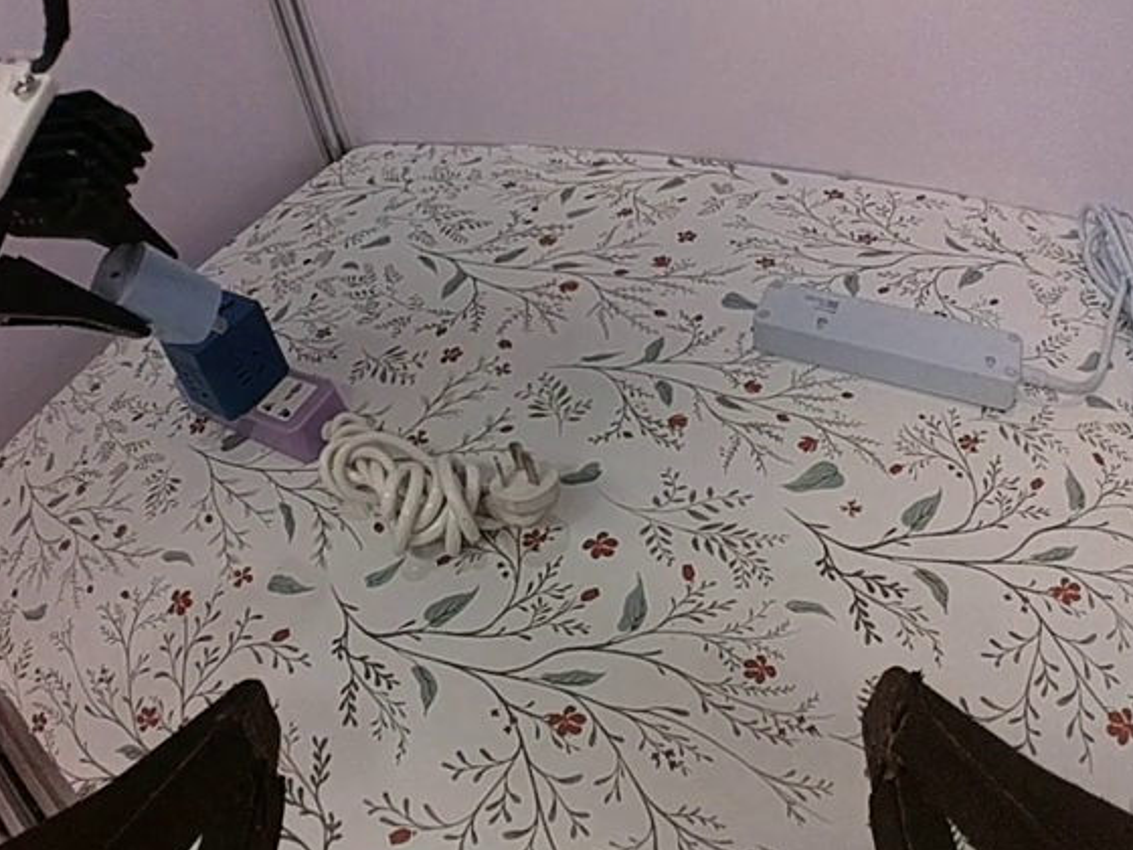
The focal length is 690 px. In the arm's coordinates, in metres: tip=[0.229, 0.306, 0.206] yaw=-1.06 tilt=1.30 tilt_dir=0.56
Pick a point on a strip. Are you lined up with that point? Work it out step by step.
Strip: at (288, 419)
Where the gripper would land if lowered vertically: below the image
Offset right in the image ≈ -0.210 m
Offset up in the image ≈ 0.261 m
Image right, in the arm's axes = (cos(yaw), sin(yaw)) = (cos(-1.06), sin(-1.06)) = (0.489, -0.872)
Image up, in the arm's axes = (-sin(yaw), cos(yaw)) = (0.872, 0.489)
Move = offset right · image right + offset up · image up = -0.210 · (0.489, -0.872) + 0.261 · (0.872, 0.489) = (0.125, 0.311) m
Goal = tip + move = (0.229, 0.306) + (0.125, 0.311) = (0.354, 0.617) m
Length of the move = √(0.125² + 0.311²) = 0.335 m
Lined up (within 0.02 m)? 0.335 ≥ 0.02, so no
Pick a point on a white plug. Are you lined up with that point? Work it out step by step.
White plug: at (531, 480)
Where the gripper would land if lowered vertically: below the image
Offset right in the image ≈ -0.046 m
Offset up in the image ≈ 0.179 m
Image right, in the arm's axes = (cos(yaw), sin(yaw)) = (cos(-1.06), sin(-1.06)) = (0.489, -0.872)
Image up, in the arm's axes = (-sin(yaw), cos(yaw)) = (0.872, 0.489)
Move = offset right · image right + offset up · image up = -0.046 · (0.489, -0.872) + 0.179 · (0.872, 0.489) = (0.134, 0.128) m
Goal = tip + move = (0.229, 0.306) + (0.134, 0.128) = (0.363, 0.434) m
Length of the move = √(0.134² + 0.128²) = 0.185 m
Lined up (within 0.02 m)? 0.185 ≥ 0.02, so no
